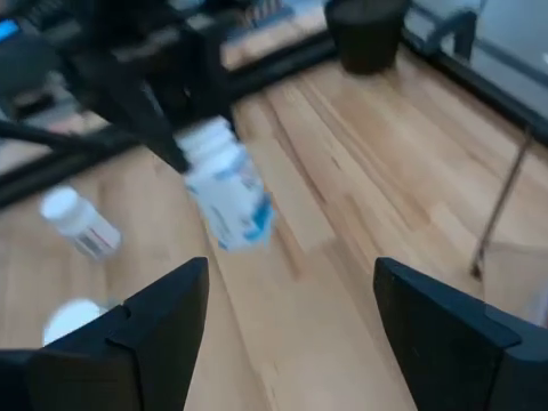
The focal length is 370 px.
**Question:** What's the straight-line gap from fingertip to the white-capped medicine bottle at [70, 211]?
(A) 26.2 inches
(B) 14.9 inches
**Answer:** B

